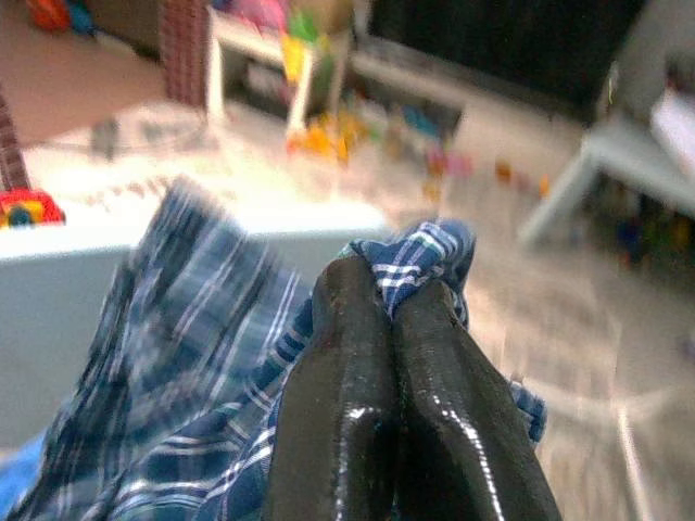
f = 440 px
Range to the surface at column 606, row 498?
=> ~101.5 centimetres
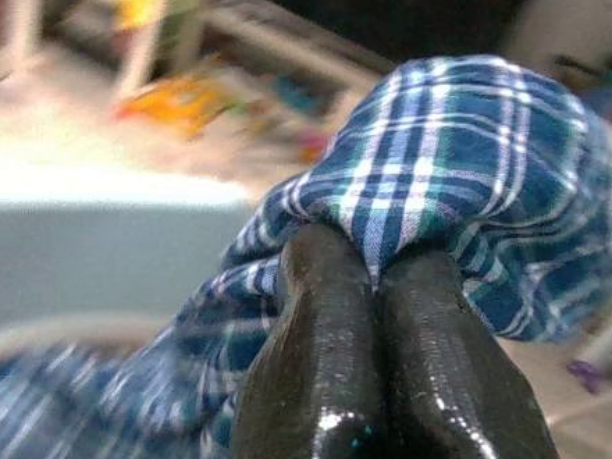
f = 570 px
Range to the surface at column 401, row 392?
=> ~6.1 centimetres
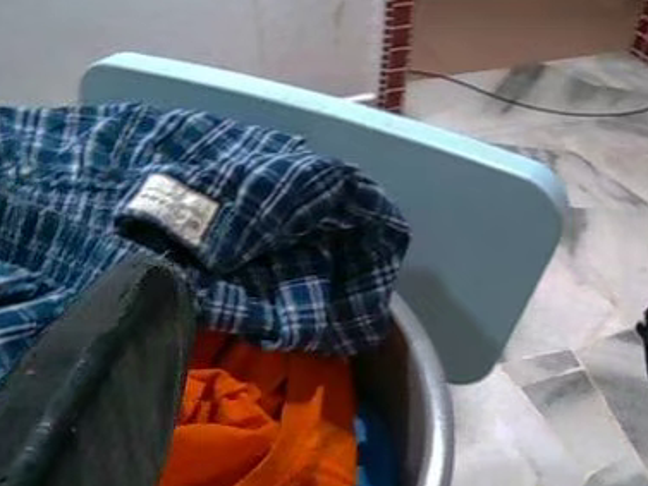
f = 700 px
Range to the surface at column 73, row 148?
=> ~38.3 centimetres
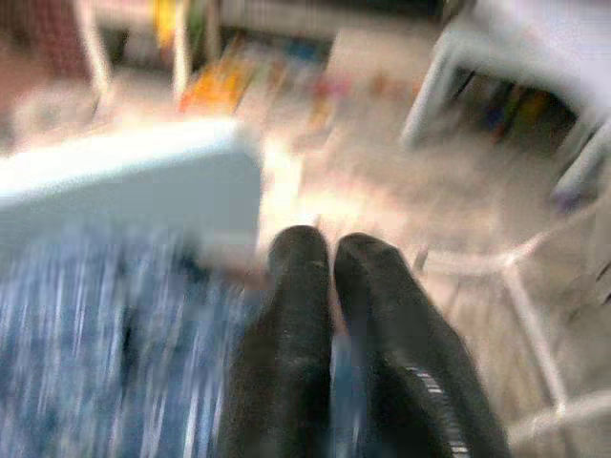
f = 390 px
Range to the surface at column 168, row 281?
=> ~26.9 centimetres
